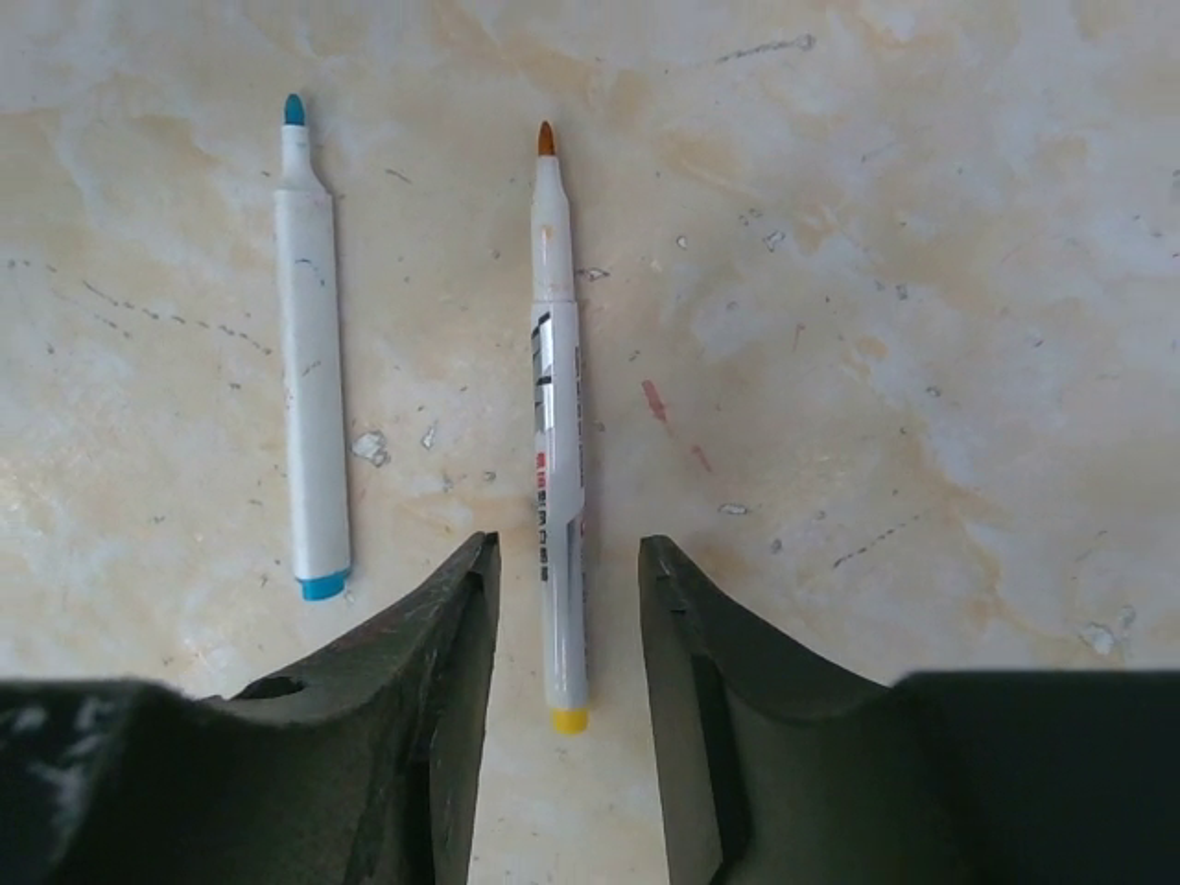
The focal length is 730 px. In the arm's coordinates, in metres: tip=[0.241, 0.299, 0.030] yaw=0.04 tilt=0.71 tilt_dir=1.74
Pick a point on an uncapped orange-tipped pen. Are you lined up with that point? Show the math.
Uncapped orange-tipped pen: pixel (555, 406)
Going straight down, the gripper lands at: (576, 534)
Offset right in the picture ≈ -0.005 m
Offset up in the picture ≈ 0.028 m
Picture right, in the arm's axes = (cos(yaw), sin(yaw)) = (cos(0.04), sin(0.04)) = (0.999, 0.040)
Picture up, in the arm's axes = (-sin(yaw), cos(yaw)) = (-0.040, 0.999)
Move = offset right × picture right + offset up × picture up = -0.005 × (0.999, 0.040) + 0.028 × (-0.040, 0.999) = (-0.006, 0.028) m
Target = tip + move = (0.241, 0.299) + (-0.006, 0.028) = (0.235, 0.327) m
Length of the move = √((-0.006)² + 0.028²) = 0.029 m
Lined up (within 0.02 m)? 0.029 ≥ 0.02, so no
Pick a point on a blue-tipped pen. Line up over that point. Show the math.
Blue-tipped pen: pixel (310, 369)
Going straight down, the gripper lands at: (576, 534)
Offset right in the picture ≈ -0.060 m
Offset up in the picture ≈ 0.035 m
Picture right, in the arm's axes = (cos(yaw), sin(yaw)) = (cos(0.04), sin(0.04)) = (0.999, 0.040)
Picture up, in the arm's axes = (-sin(yaw), cos(yaw)) = (-0.040, 0.999)
Move = offset right × picture right + offset up × picture up = -0.060 × (0.999, 0.040) + 0.035 × (-0.040, 0.999) = (-0.061, 0.033) m
Target = tip + move = (0.241, 0.299) + (-0.061, 0.033) = (0.180, 0.332) m
Length of the move = √((-0.061)² + 0.033²) = 0.069 m
Lined up already (within 0.02 m)? 0.069 ≥ 0.02, so no
